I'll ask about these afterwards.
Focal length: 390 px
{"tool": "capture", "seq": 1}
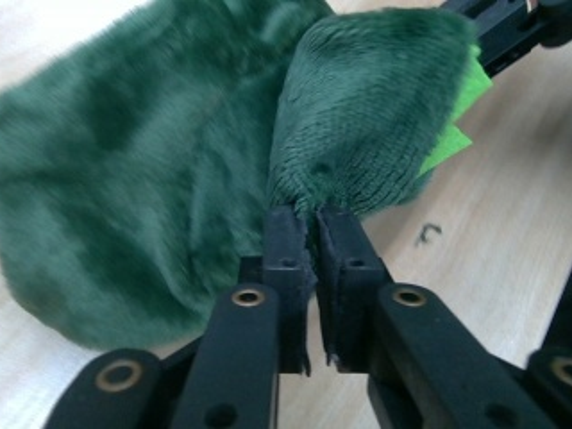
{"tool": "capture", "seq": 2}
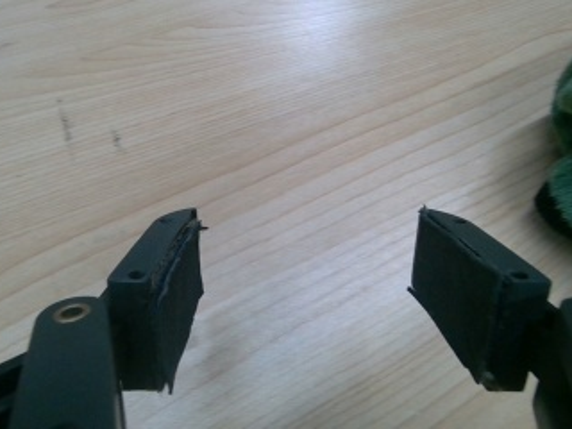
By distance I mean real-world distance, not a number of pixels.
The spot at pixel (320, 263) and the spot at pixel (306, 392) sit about 47 millimetres from each other.
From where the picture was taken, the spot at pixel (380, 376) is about 135 millimetres away.
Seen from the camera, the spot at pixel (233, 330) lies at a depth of 138 millimetres.
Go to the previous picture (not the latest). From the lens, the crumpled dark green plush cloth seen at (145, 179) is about 131 millimetres away.
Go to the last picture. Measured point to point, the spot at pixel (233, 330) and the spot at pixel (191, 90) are 122 millimetres apart.
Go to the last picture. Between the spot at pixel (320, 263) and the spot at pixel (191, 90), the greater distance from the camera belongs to the spot at pixel (191, 90).
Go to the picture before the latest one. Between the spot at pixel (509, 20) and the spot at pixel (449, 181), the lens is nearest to the spot at pixel (509, 20).
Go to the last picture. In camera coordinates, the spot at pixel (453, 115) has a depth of 197 millimetres.
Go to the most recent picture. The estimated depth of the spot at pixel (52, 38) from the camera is 207 millimetres.
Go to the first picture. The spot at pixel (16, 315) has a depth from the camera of 140 millimetres.
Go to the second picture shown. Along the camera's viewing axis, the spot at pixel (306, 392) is 130 millimetres out.
